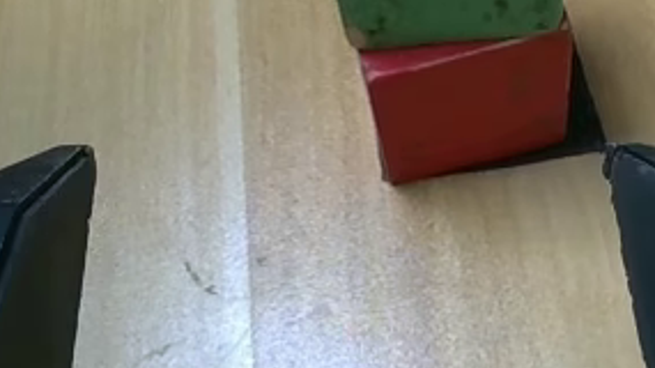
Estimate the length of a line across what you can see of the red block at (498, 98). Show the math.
Actual span ≈ 3.9 cm
Opposite edges: (375, 118), (567, 87)
Span in pixels = √((567 - 375)² + (118 - 87)²) = 194 px
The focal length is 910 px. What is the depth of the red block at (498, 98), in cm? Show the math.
Depth = focal length × actual span / span in pixels = 910 × 3.9 / 194 = 18.3 cm
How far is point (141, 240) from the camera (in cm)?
20.7
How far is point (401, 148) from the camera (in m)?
0.190
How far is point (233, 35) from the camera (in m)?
0.236
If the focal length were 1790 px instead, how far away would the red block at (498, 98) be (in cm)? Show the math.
Depth = focal length × actual span / span in pixels = 1790 × 3.9 / 194 = 36.0 cm
